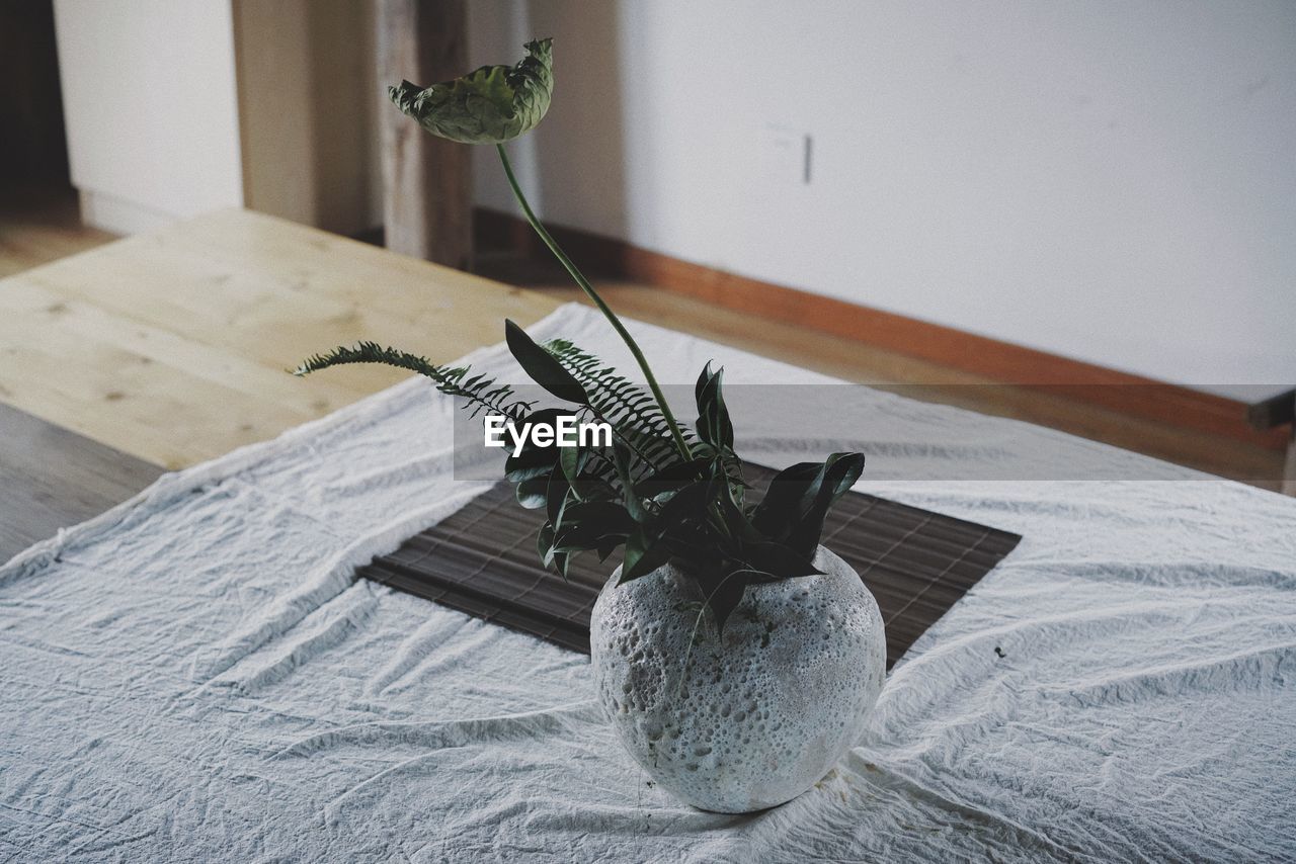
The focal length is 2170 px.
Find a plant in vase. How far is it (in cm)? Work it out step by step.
Position in the image: (685, 526)
Edges: (431, 86), (810, 785)
Size in the image = √((810 − 431)² + (785 − 86)²) = 795 px
Real size ≈ 47.0 cm
Distance from the camera = focal length × real size ÷ size in the image = 2170 × 47.0 ÷ 795 = 128.3 cm
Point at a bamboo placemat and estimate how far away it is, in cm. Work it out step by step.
Position in the image: (561, 610)
Edges: (359, 574), (1013, 548)
Size in the image = √((1013 − 359)² + (574 − 548)²) = 655 px
Real size ≈ 48.1 cm
Distance from the camera = focal length × real size ÷ size in the image = 2170 × 48.1 ÷ 655 = 159.4 cm
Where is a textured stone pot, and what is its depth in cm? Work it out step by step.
Position in the image: (740, 682)
Edges: (597, 692), (885, 671)
Size in the image = √((885 − 597)² + (692 − 671)²) = 289 px
Real size ≈ 17.1 cm
Distance from the camera = focal length × real size ÷ size in the image = 2170 × 17.1 ÷ 289 = 128.4 cm
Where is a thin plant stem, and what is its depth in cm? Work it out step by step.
Position in the image: (596, 301)
Edges: (495, 147), (693, 455)
Size in the image = √((693 − 495)² + (455 − 147)²) = 366 px
Real size ≈ 20.6 cm
Distance from the camera = focal length × real size ÷ size in the image = 2170 × 20.6 ÷ 366 = 122.1 cm
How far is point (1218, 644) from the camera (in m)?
1.504
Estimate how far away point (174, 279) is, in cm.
217.3
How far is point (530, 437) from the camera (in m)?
1.284
